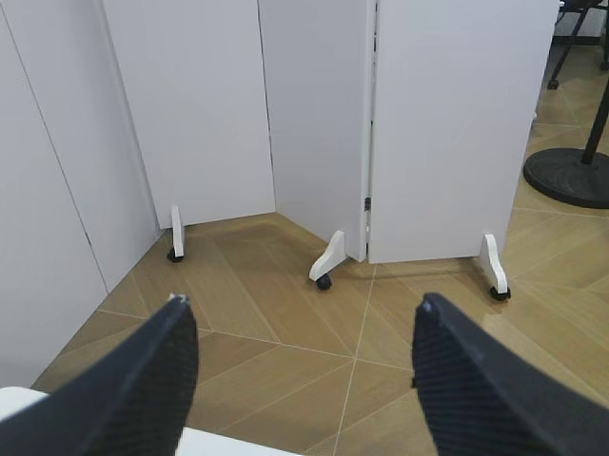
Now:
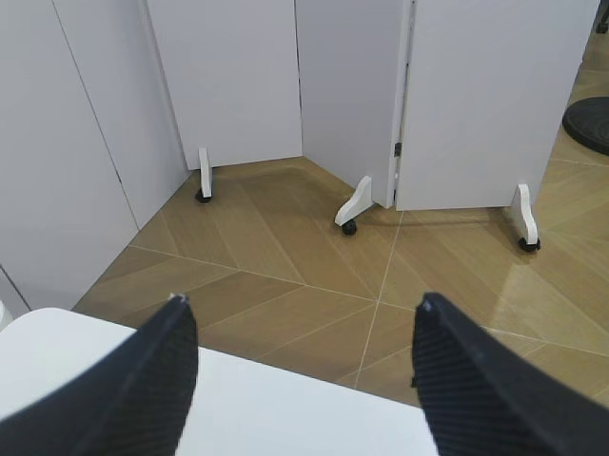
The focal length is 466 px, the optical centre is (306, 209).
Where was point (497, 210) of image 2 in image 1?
[466, 260]
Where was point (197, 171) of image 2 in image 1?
[169, 230]
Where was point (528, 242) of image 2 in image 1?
[499, 291]
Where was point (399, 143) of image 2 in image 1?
[368, 198]
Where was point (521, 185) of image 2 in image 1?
[488, 235]
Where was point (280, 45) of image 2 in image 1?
[250, 107]
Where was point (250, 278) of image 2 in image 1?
[224, 339]
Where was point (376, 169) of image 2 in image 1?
[348, 223]
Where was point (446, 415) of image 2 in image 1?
on the gripper
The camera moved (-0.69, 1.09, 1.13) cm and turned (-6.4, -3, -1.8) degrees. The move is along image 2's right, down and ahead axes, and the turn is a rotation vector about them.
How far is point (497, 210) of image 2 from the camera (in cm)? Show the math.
Match in image 1: (466, 260)
Lens distortion: small
With the camera's turn undone = (466, 260) rotated by (6.4, 3, 1.8) degrees = (492, 214)
Parallax in x = 492 - 497 = -5 px, too small to triangulate
Estimated depth: about 143.9 cm
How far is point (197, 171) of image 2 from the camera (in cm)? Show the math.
Match in image 1: (169, 230)
Lens distortion: small
With the camera's turn undone = (169, 230) rotated by (6.4, 3, 1.8) degrees = (195, 174)
Parallax in y = 174 - 171 = 3 px, too small to triangulate
Estimated depth: about 166.5 cm
